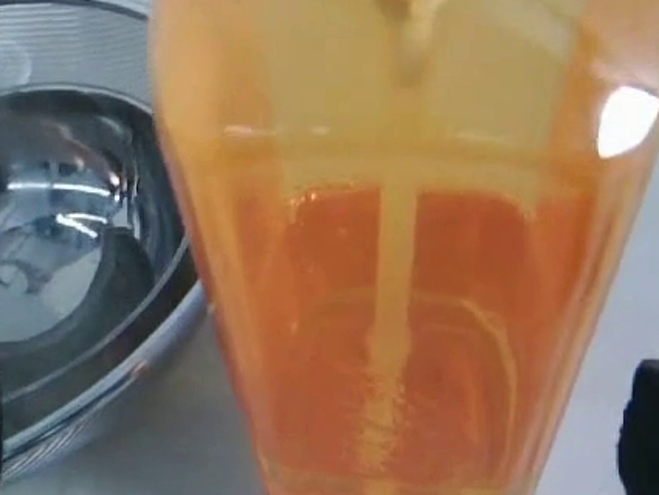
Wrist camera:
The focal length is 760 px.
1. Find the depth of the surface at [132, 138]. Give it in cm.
28.4
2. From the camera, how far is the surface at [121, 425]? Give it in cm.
28.6
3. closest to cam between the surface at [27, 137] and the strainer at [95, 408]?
strainer at [95, 408]
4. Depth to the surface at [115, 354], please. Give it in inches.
8.5
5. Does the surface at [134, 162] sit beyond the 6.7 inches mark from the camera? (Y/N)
Y.
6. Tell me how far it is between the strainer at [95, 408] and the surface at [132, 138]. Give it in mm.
116
